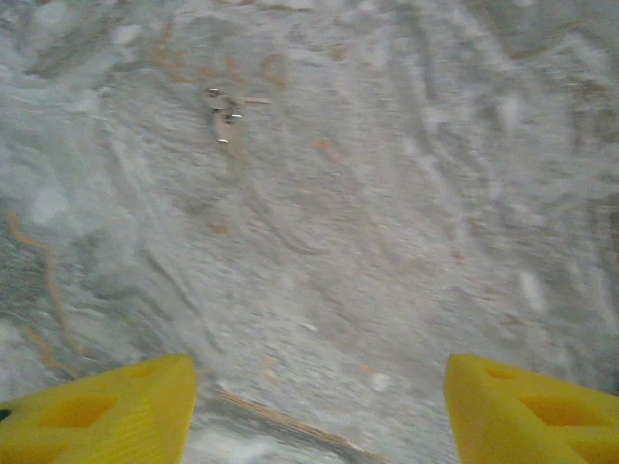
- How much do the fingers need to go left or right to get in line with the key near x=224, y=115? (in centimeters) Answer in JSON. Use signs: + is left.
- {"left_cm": 4.2}
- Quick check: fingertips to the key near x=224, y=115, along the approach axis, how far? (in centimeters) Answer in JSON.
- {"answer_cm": 10.4}
